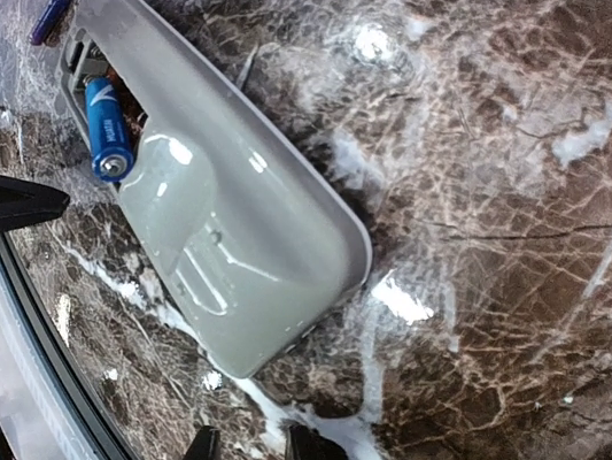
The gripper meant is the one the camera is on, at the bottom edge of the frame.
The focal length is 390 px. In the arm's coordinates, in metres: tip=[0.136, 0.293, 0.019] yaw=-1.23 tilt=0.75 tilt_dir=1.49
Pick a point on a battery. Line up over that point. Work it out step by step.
Battery: pixel (111, 155)
Where the gripper would land: (281, 422)
Gap right in the image ≈ -0.030 m
Gap up in the image ≈ 0.073 m
Image right, in the arm's axes = (cos(yaw), sin(yaw)) = (cos(-1.23), sin(-1.23)) = (0.334, -0.942)
Image up, in the arm's axes = (-sin(yaw), cos(yaw)) = (0.942, 0.334)
Move = gap right × image right + gap up × image up = -0.030 × (0.334, -0.942) + 0.073 × (0.942, 0.334) = (0.059, 0.053) m
Target = tip + move = (0.136, 0.293) + (0.059, 0.053) = (0.195, 0.346) m
Distance to move = √(0.059² + 0.053²) = 0.079 m
Lined up before moving (within 0.02 m)? 0.079 ≥ 0.02, so no
